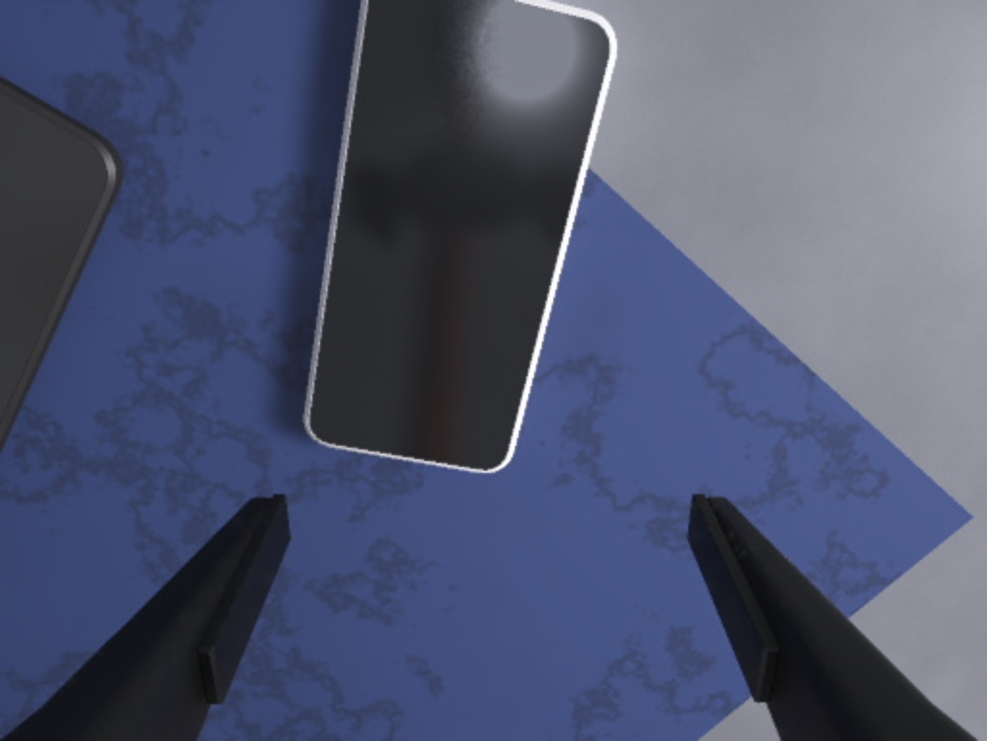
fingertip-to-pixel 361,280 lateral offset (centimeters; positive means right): -3.8
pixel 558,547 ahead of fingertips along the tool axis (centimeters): 11.8
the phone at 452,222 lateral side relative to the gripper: left
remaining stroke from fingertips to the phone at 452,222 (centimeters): 10.8
